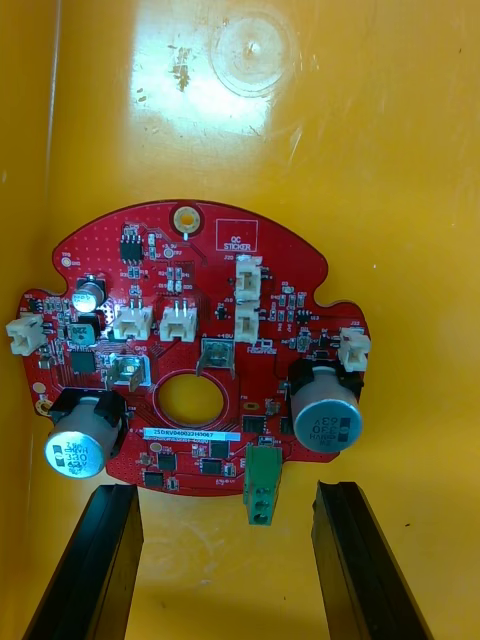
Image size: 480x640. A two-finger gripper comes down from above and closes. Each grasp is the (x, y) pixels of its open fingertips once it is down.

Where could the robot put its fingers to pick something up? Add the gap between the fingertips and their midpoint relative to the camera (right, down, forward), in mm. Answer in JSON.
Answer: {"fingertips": [[262, 373], [379, 400]], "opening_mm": 31, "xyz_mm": [23, 20, 100]}

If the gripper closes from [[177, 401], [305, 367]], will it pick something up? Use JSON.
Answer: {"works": false, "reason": "misses"}

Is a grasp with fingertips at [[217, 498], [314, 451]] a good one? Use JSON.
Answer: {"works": true}

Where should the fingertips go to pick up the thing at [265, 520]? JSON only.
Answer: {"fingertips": [[207, 470], [315, 478]]}

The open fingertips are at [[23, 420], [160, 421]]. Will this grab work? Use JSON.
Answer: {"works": true}

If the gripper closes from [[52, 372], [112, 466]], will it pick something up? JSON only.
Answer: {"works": true}

